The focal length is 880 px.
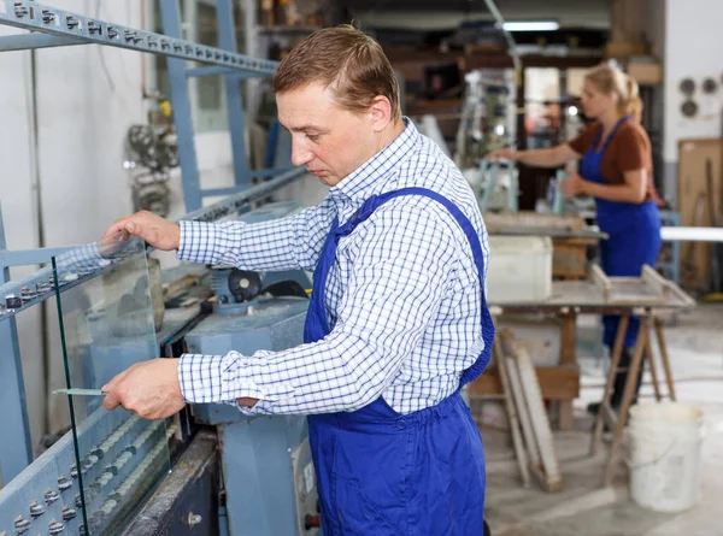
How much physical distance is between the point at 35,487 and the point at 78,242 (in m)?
1.96

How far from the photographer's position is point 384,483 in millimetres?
1496

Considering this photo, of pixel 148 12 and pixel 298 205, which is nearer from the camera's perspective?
pixel 298 205

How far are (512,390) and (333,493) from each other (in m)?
2.21

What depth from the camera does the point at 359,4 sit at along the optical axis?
10359 mm

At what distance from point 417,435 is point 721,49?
21.7 ft

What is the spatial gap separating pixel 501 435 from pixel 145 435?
2548 mm

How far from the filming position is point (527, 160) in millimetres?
4555

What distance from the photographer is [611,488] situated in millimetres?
3422

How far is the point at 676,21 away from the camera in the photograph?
23.5 feet

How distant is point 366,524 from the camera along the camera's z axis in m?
1.52

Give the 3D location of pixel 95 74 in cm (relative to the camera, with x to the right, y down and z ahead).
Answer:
(-102, -75, 337)

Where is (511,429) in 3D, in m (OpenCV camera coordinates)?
(0.64, 0.69, 3.74)

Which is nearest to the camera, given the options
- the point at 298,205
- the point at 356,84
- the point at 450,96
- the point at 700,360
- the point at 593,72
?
the point at 356,84

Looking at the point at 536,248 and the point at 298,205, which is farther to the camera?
the point at 536,248

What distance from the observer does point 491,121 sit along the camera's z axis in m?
6.01

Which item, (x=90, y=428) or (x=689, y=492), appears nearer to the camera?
(x=90, y=428)

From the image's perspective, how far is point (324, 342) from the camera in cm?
124

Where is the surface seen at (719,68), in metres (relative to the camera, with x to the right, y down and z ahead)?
(2.91, -1.62, 7.12)

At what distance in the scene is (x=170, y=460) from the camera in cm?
174

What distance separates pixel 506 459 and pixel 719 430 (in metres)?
1.04

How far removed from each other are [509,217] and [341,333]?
2.89 meters

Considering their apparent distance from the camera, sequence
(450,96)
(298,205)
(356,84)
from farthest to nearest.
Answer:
(450,96) → (298,205) → (356,84)
